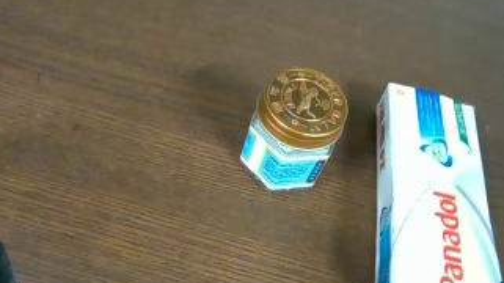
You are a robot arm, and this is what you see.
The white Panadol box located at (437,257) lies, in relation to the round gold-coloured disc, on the right side of it in the image.
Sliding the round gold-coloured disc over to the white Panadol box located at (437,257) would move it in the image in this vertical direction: down.
